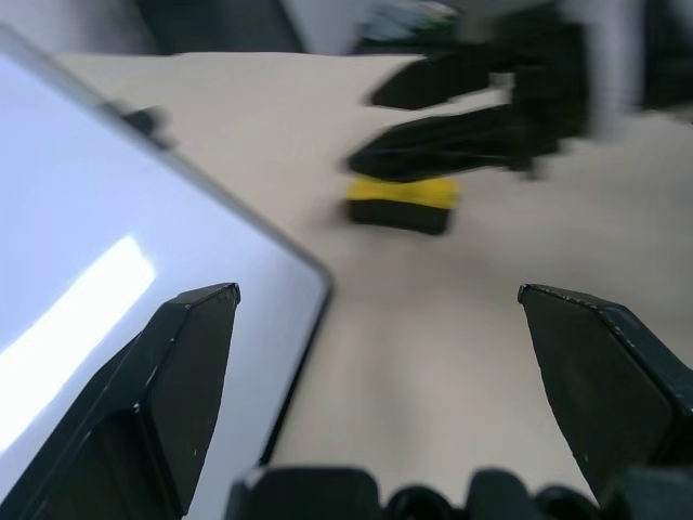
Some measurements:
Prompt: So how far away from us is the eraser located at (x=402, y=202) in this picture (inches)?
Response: 10.4 in.

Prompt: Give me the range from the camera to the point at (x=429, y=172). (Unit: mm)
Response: 216 mm.

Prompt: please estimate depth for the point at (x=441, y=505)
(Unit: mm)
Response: 58 mm.

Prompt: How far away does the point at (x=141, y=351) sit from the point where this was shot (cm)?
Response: 6.6 cm.

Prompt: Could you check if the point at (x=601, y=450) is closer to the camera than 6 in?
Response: Yep.

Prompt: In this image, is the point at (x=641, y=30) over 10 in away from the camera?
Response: Nope.

